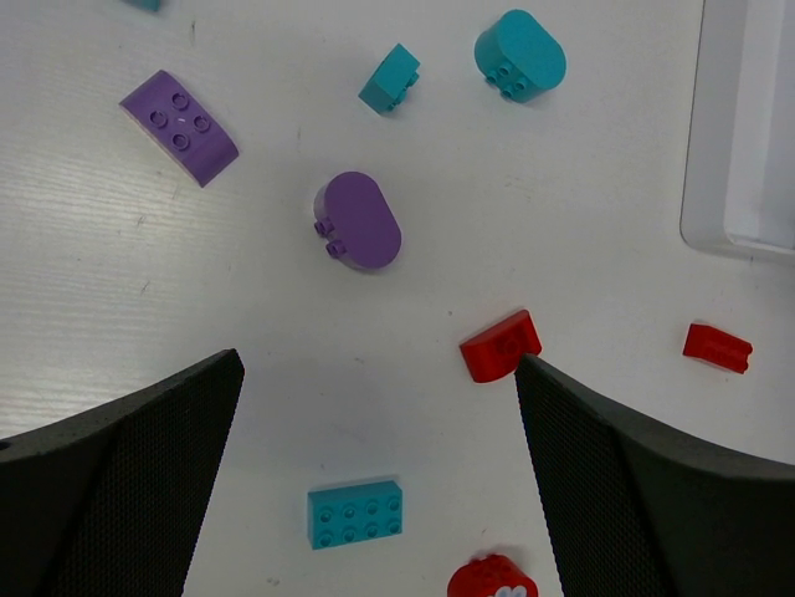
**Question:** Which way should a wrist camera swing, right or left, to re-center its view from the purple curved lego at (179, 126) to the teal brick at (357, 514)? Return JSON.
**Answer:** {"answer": "right"}

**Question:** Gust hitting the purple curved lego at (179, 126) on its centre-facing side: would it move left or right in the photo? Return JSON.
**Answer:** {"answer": "left"}

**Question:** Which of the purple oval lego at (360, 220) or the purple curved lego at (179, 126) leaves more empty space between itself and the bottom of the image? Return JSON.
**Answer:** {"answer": "the purple curved lego"}

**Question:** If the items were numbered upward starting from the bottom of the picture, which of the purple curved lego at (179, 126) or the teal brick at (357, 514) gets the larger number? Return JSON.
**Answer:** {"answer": "the purple curved lego"}

